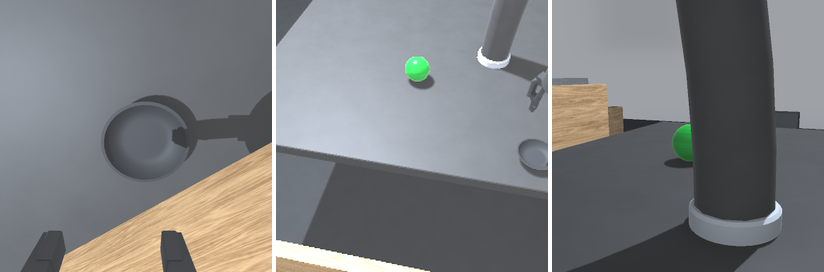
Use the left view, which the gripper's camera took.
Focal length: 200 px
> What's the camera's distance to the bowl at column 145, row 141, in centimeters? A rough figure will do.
21 centimeters.
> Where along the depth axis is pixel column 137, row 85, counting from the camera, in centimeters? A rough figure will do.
19 centimeters.
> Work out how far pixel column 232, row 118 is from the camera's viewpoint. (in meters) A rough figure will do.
0.20 meters.
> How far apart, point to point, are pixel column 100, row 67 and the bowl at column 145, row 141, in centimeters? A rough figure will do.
8 centimeters.
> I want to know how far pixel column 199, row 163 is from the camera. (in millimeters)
218 millimeters.
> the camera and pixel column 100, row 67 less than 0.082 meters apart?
No.
